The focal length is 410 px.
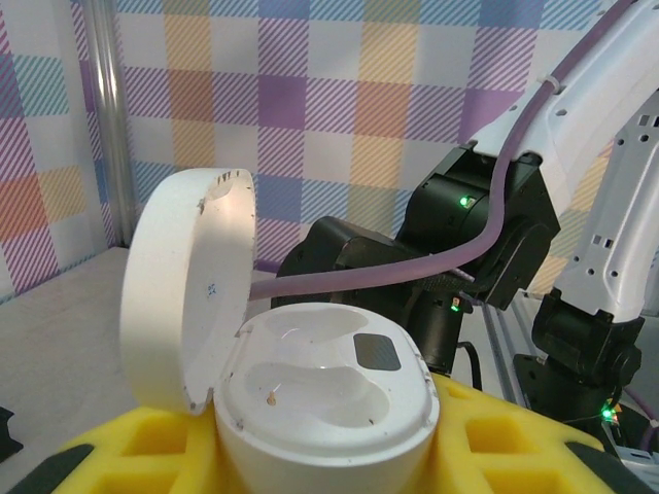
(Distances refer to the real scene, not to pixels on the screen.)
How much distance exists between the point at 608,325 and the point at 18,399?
592 mm

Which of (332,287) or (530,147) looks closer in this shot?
(332,287)

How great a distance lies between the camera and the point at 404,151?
2.297ft

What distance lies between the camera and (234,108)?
29.09 inches

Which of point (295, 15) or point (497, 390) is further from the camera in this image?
point (295, 15)

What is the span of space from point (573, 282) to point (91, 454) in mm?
425

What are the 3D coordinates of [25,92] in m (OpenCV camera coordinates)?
(-0.461, -0.241, 0.618)

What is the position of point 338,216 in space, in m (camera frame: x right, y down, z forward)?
(0.028, -0.060, 0.767)

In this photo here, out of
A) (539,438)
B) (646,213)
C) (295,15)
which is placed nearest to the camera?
(539,438)

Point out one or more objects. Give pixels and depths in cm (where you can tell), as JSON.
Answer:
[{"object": "lid", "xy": [186, 287]}, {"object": "white charging case", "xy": [330, 386], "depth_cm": 6.8}]

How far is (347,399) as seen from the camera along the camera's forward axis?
2.56 inches

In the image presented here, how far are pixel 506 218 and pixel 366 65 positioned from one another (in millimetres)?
528

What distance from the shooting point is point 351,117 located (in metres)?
0.699

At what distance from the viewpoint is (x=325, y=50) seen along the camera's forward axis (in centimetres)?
67.0

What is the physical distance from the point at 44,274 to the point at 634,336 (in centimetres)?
83.8

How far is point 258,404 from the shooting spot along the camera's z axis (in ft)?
0.203

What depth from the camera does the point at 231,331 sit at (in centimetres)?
8.9

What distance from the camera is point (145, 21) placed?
714mm
